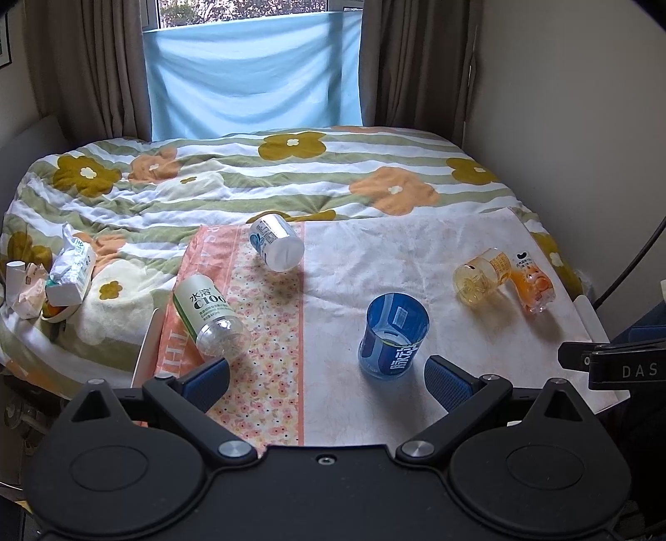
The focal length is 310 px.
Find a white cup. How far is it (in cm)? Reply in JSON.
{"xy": [276, 242], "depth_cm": 42.1}
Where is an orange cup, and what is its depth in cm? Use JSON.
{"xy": [532, 285], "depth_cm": 38.1}
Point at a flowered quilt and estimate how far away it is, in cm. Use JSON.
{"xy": [271, 178], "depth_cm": 98.9}
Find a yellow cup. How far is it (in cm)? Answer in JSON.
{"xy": [483, 275], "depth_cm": 38.4}
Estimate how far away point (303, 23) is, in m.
1.103
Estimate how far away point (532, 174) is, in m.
0.975
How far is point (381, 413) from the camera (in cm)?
31.9
